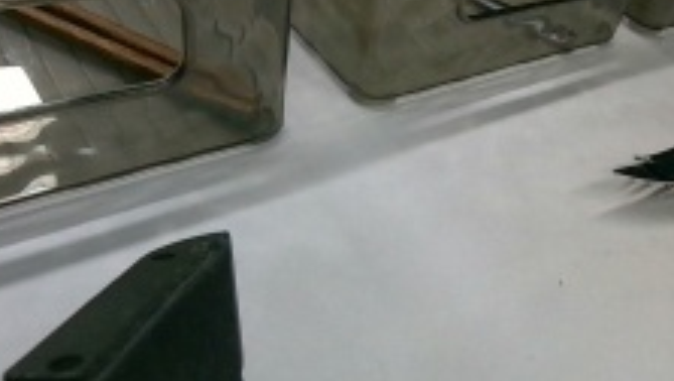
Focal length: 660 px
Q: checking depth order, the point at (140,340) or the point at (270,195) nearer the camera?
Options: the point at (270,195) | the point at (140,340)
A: the point at (140,340)
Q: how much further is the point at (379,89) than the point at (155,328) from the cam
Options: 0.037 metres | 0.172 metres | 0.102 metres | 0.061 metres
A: 0.172 metres
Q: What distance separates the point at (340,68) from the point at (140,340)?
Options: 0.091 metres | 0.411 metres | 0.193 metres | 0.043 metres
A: 0.193 metres
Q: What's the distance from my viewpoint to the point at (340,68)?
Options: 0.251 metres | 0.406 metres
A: 0.251 metres
